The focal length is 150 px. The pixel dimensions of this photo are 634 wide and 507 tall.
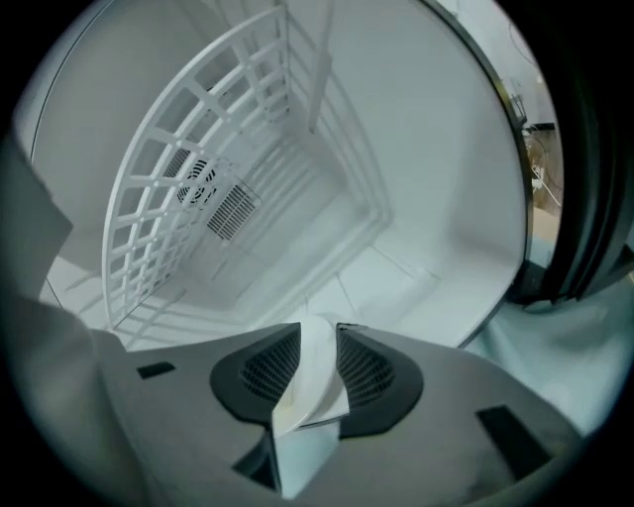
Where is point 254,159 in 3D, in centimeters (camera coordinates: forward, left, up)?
(18.9, 9.3, 13.5)

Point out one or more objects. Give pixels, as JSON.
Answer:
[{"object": "white wire shelf", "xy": [197, 179]}]

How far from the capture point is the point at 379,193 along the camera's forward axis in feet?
0.545

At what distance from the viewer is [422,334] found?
82mm

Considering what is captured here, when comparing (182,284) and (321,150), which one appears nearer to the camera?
(321,150)

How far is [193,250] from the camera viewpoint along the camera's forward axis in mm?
225

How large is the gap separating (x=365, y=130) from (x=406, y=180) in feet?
0.175

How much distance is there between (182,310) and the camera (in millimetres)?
196

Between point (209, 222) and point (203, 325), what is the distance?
0.590 ft

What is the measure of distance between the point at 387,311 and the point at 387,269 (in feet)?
0.151

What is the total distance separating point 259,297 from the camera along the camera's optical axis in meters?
0.264

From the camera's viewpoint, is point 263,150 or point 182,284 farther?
point 182,284

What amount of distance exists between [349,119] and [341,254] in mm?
174

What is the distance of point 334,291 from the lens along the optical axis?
0.188 metres

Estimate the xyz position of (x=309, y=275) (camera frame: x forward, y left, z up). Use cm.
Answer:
(24.9, 1.4, -4.0)

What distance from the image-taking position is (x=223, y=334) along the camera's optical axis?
0.229 m

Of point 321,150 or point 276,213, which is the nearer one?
point 321,150

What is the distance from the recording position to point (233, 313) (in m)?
0.268
